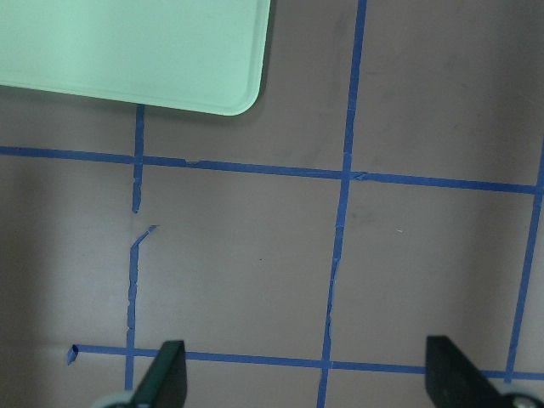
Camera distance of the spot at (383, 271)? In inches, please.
19.1 inches

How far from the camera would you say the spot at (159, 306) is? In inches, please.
19.1 inches

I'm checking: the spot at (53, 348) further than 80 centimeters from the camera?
no

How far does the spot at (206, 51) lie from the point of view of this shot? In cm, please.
44.9 centimeters

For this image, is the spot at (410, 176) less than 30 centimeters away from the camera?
no

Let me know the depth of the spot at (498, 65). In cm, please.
46.0 centimeters

